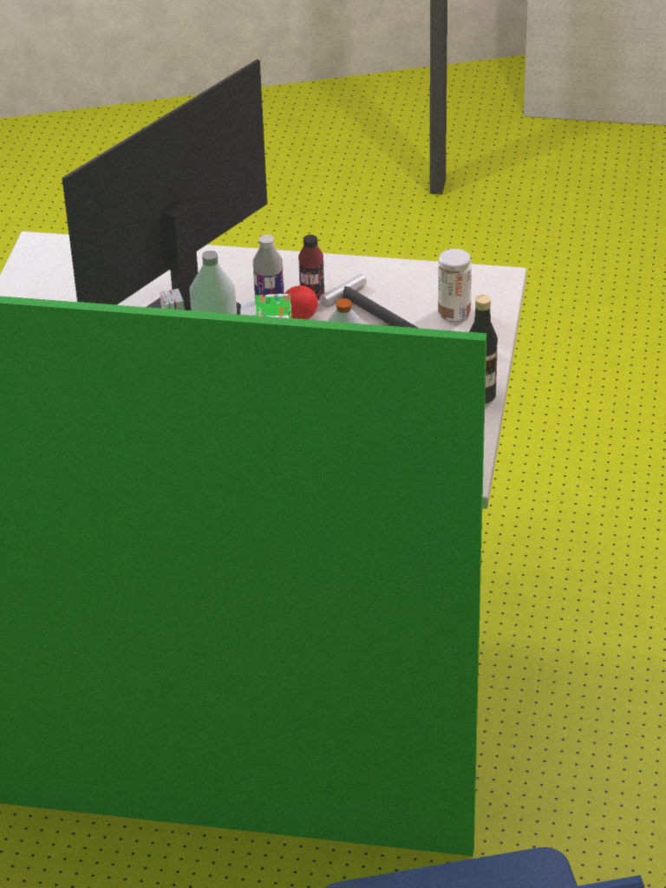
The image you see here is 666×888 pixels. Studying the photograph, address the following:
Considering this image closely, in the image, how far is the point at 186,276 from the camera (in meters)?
4.38

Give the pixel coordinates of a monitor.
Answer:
(167, 192)

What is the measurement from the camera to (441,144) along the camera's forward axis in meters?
6.10

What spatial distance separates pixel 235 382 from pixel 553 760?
4.301ft

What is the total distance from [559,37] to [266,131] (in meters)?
0.92

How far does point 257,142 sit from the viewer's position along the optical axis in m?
4.44

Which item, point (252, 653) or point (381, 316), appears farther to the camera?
point (381, 316)

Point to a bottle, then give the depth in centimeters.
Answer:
(311,265), 446.3 centimeters

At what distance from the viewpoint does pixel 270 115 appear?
657.3 cm

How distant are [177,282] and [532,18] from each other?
2.33 m

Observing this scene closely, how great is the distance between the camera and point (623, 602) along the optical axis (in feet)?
16.01

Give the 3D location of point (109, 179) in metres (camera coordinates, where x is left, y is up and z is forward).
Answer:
(0.424, 0.502, 4.111)

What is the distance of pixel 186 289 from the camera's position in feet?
14.42

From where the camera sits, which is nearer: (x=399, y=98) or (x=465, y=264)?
(x=465, y=264)

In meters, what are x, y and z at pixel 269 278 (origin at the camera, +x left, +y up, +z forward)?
(0.130, 0.337, 4.418)

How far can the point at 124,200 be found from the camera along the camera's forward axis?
13.682 ft

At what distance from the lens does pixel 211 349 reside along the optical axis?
361.8 cm

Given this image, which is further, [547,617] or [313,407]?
[547,617]

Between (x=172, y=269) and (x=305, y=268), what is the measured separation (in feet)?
0.95
